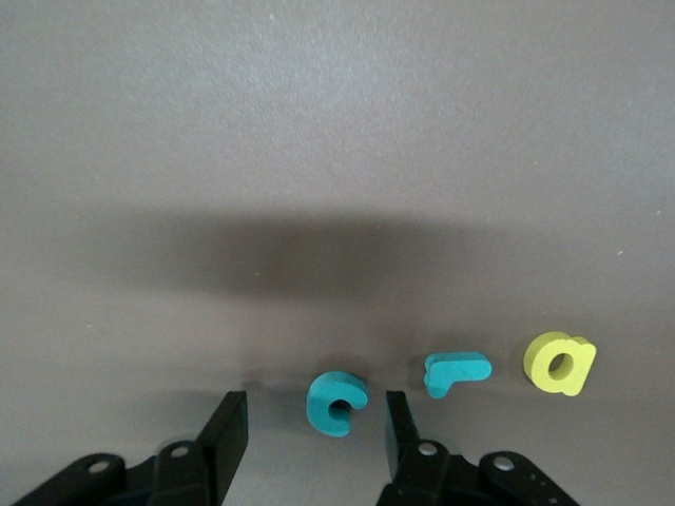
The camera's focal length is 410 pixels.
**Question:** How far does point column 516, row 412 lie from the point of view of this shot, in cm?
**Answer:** About 17.4cm

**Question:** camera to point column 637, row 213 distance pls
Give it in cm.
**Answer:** About 15.9cm

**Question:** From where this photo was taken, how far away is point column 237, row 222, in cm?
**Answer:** About 14.8cm

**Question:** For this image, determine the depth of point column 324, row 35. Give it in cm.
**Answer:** About 13.7cm

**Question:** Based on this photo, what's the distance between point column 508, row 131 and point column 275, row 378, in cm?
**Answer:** About 12.9cm

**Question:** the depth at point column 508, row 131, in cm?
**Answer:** About 14.8cm

